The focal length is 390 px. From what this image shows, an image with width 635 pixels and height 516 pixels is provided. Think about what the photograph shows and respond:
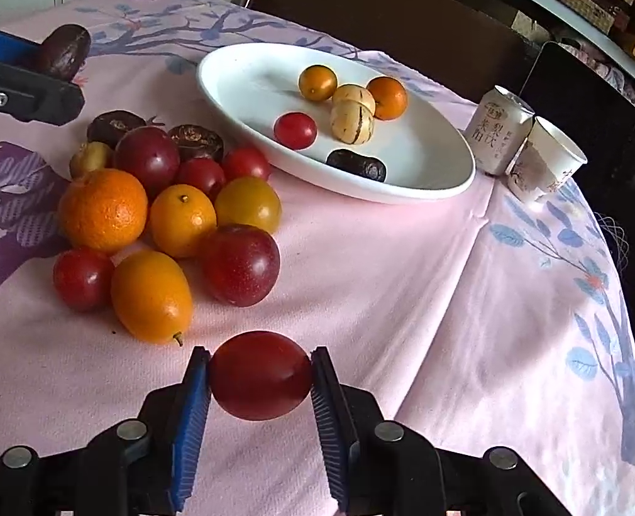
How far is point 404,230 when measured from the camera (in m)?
0.275

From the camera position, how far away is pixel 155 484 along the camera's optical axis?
0.062 meters

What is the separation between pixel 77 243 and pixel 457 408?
208mm

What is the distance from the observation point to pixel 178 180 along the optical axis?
0.665 ft

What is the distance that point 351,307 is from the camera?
8.34 inches

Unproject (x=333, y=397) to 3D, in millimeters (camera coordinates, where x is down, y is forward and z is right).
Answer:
(35, 93, 5)

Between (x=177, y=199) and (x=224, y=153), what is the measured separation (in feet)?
0.322

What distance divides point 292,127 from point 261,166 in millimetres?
54

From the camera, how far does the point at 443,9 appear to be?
3.019 feet

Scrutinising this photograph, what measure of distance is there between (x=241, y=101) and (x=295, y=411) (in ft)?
0.860

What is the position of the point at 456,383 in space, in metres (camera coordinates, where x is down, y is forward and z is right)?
(0.067, 0.195, 0.077)

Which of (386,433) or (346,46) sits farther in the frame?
(346,46)

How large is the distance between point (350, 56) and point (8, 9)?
127.1cm

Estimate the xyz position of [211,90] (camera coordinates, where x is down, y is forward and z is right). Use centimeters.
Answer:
(-13.2, 27.6, -8.0)

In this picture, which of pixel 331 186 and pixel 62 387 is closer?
pixel 62 387

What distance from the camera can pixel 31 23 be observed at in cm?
34.4

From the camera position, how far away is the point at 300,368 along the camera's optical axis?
0.362 ft

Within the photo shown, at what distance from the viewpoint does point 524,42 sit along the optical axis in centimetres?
88.4

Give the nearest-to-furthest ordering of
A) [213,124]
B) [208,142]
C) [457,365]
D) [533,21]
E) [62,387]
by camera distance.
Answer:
[62,387], [457,365], [208,142], [213,124], [533,21]

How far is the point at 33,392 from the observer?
12.1 centimetres

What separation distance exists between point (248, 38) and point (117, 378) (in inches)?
19.12

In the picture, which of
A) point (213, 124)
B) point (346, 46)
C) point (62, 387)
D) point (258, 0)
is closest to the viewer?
point (62, 387)

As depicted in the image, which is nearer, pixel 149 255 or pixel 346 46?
pixel 149 255
